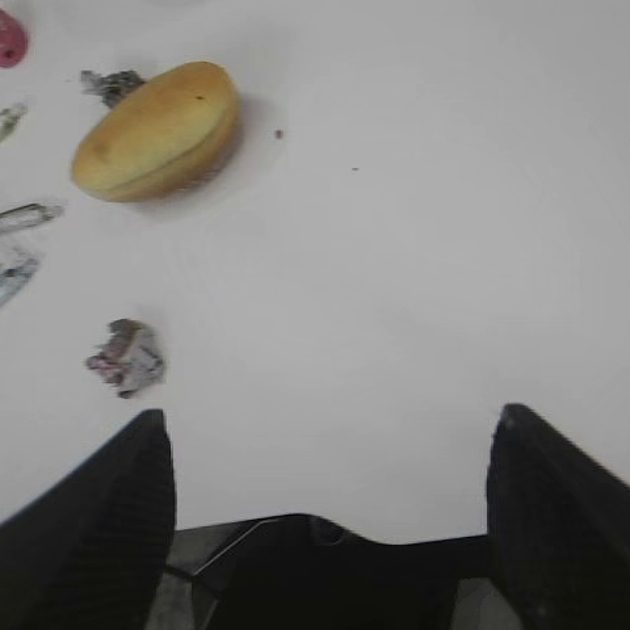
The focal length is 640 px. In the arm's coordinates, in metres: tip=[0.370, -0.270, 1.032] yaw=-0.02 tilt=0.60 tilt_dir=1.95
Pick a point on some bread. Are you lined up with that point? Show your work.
Bread: at (171, 131)
Going straight down, the gripper lands at: (437, 386)
Error right in the picture: about -0.146 m
Error up in the picture: about 0.150 m
Picture right, in the arm's axes = (cos(yaw), sin(yaw)) = (cos(-0.02), sin(-0.02)) = (1.000, -0.020)
Picture up, in the arm's axes = (-sin(yaw), cos(yaw)) = (0.020, 1.000)
Move = error right * picture right + error up * picture up = -0.146 * (1.000, -0.020) + 0.150 * (0.020, 1.000) = (-0.143, 0.153) m
New position = tip + move = (0.370, -0.270) + (-0.143, 0.153) = (0.227, -0.117) m
Distance to move = sqrt((-0.143)^2 + 0.153^2) = 0.209 m
Lined up (within 0.02 m)? 0.209 >= 0.02, so no
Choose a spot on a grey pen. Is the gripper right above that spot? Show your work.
Grey pen: at (11, 281)
Going straight down, the gripper lands at: (437, 386)
Error right in the picture: about -0.292 m
Error up in the picture: about 0.074 m
Picture right, in the arm's axes = (cos(yaw), sin(yaw)) = (cos(-0.02), sin(-0.02)) = (1.000, -0.020)
Picture up, in the arm's axes = (-sin(yaw), cos(yaw)) = (0.020, 1.000)
Move = error right * picture right + error up * picture up = -0.292 * (1.000, -0.020) + 0.074 * (0.020, 1.000) = (-0.291, 0.080) m
New position = tip + move = (0.370, -0.270) + (-0.291, 0.080) = (0.079, -0.190) m
Distance to move = sqrt((-0.291)^2 + 0.080^2) = 0.302 m
Lined up (within 0.02 m)? 0.302 >= 0.02, so no
